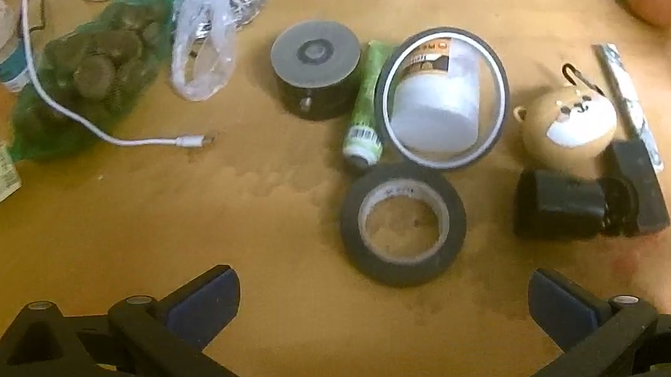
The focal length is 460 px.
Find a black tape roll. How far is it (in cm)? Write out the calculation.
Location: (383, 182)
Edges: (340, 224), (466, 224)
Span in pixels = 466 - 340 = 126 px
Actual span ≈ 7.3 cm
Distance from the camera = focal length * actual span / span in pixels = 460 * 7.3 / 126 = 26.7 cm
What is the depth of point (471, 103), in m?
0.265
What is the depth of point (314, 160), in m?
0.295
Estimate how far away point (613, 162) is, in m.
0.291
